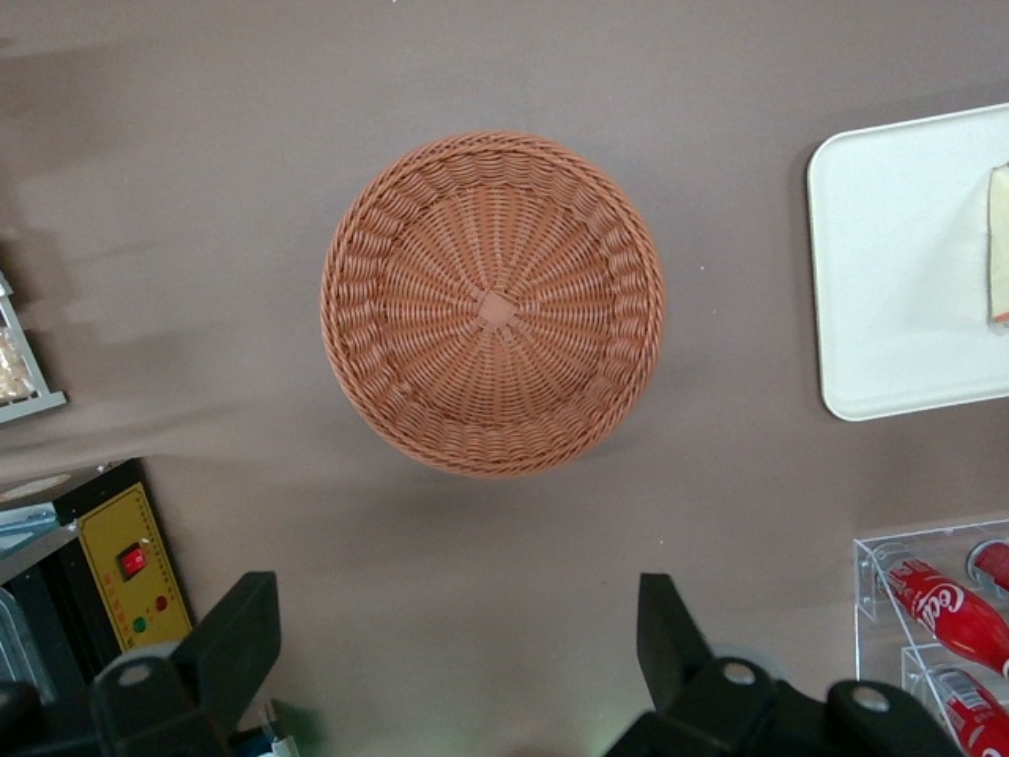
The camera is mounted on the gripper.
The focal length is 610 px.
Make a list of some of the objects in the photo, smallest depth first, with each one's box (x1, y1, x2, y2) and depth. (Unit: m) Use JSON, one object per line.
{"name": "red soda can", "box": [873, 543, 1009, 678], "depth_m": 0.510}
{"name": "white rectangular tray", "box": [807, 104, 1009, 421], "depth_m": 0.555}
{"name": "round wicker basket", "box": [322, 132, 664, 476], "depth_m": 0.559}
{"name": "clear plastic organizer", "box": [854, 520, 1009, 725], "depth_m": 0.643}

